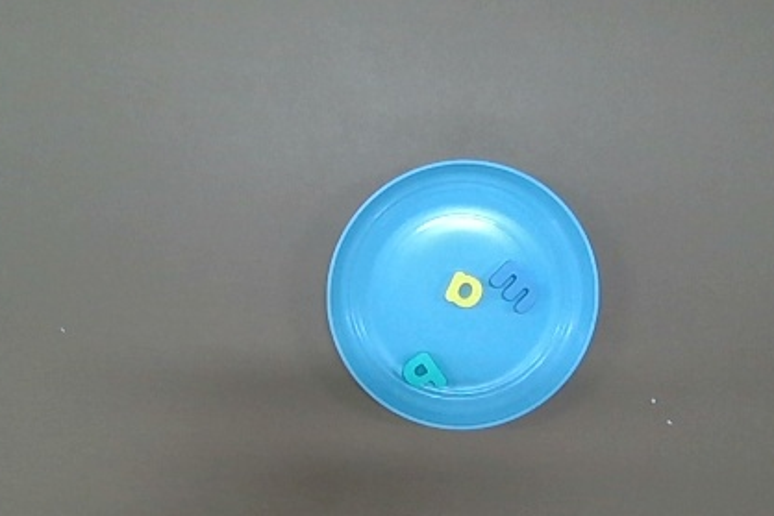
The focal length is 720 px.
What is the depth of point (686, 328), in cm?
55.0
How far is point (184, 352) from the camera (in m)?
0.554
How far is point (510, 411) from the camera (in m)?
0.539
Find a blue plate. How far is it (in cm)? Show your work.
Pixel: (463, 272)
Endpoints: (328, 294), (599, 294)
Apparent size = 599 − 328 = 271 px
True size ≈ 19.7 cm
Depth = focal length × true size ÷ apparent size = 720 × 19.7 ÷ 271 = 52.3 cm
